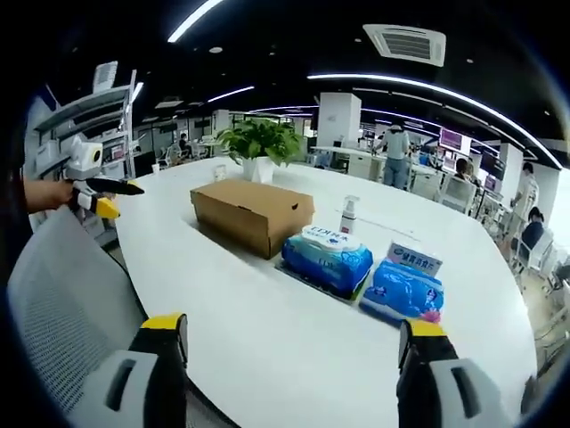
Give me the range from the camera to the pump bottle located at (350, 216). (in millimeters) roughly 353mm
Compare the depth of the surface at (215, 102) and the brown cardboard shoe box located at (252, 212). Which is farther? the surface at (215, 102)
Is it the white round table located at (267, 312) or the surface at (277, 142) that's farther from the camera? the surface at (277, 142)
